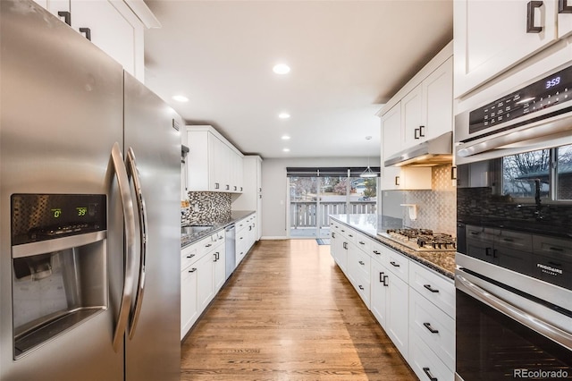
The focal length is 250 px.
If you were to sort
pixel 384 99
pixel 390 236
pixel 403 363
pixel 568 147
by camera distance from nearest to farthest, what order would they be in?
pixel 568 147, pixel 403 363, pixel 390 236, pixel 384 99

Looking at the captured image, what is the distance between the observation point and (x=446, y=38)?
179 cm

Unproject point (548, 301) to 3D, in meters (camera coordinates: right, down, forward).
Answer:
(0.72, 0.31, 0.69)

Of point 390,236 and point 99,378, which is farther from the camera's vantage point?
point 390,236

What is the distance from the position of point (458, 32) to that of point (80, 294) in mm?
1786

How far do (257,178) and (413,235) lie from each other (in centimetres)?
487

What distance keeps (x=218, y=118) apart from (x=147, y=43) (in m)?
1.78

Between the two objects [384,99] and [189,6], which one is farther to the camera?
[384,99]

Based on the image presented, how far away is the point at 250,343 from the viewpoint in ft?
7.22

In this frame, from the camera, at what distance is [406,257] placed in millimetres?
1772

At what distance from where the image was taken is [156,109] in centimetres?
118

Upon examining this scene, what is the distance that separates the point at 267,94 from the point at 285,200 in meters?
4.76

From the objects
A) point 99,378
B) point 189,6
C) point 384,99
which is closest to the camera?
point 99,378

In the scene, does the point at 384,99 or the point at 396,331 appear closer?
the point at 396,331

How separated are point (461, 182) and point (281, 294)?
276cm

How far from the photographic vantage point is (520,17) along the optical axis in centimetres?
79

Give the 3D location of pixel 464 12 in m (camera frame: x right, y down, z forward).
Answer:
(0.75, -0.75, 1.06)

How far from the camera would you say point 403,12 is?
153cm

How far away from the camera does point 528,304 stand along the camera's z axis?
74 centimetres

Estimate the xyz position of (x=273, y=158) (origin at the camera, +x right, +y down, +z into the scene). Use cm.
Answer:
(-38, -92, 731)

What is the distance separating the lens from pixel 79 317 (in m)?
0.77

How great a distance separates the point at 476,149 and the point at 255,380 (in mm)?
1951

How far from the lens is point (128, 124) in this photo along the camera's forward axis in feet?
3.15
